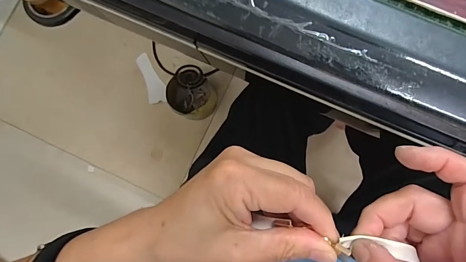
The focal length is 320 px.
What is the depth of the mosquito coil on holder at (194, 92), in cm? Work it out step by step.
Edge pixels: (192, 64), (192, 119)
True span ≈ 16.3 cm
Apparent span = 119 − 64 = 55 px
Depth = focal length × true span ÷ apparent span = 320 × 16.3 ÷ 55 = 94.8 cm
